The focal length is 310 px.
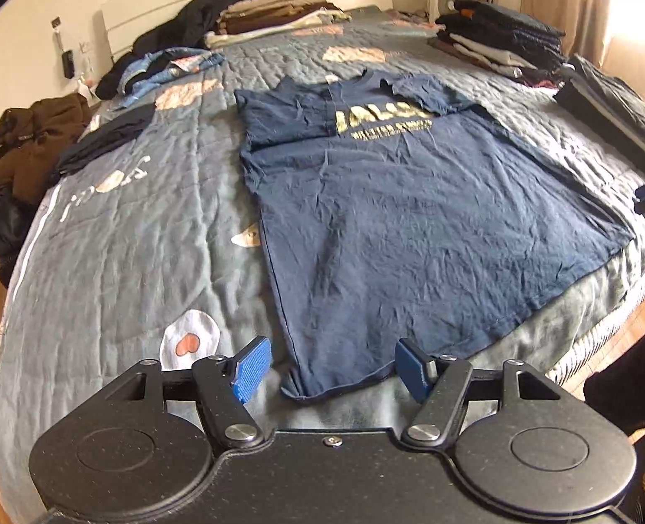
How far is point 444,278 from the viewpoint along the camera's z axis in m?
0.282

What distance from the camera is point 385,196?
359 mm

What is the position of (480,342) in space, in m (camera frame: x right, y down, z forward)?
(0.135, 0.069, 0.237)

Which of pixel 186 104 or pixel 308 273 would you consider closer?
pixel 308 273

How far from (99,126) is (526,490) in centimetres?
108.6

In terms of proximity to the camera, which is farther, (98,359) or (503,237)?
(503,237)

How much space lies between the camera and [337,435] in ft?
0.201

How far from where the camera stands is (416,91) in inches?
22.09

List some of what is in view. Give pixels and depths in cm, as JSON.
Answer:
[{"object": "navy T-shirt", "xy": [400, 210], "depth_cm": 34.5}, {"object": "grey-blue quilt", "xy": [129, 251], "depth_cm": 34.1}]

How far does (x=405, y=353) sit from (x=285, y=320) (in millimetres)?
161

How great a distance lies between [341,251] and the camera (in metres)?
0.308

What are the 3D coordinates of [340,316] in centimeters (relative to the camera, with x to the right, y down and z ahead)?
(1.6, 4.7, 26.7)

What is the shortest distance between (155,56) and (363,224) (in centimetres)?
118.0

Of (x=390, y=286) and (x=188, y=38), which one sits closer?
(x=390, y=286)

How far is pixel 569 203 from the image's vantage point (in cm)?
33.9

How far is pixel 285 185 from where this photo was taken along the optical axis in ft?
1.259

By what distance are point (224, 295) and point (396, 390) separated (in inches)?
7.09

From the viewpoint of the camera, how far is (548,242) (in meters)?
0.291
